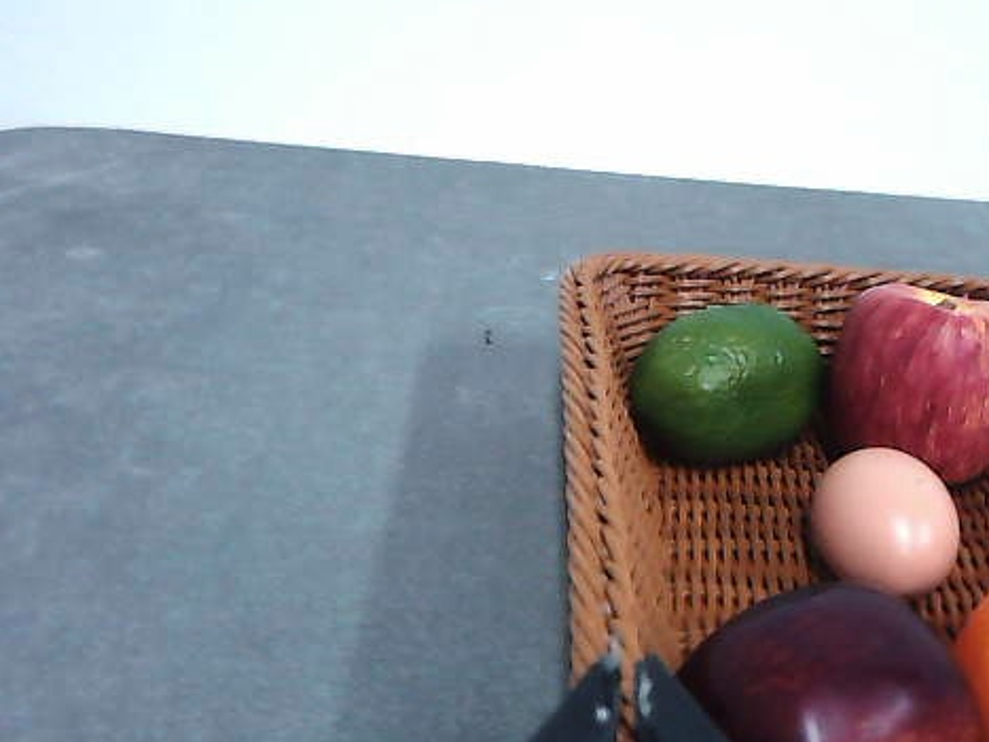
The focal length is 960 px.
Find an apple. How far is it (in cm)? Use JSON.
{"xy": [930, 374], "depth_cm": 33.2}
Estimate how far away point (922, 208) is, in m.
0.72
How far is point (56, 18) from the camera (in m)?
0.64
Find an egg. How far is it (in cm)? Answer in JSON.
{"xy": [884, 511], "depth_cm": 29.1}
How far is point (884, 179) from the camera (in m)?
0.73
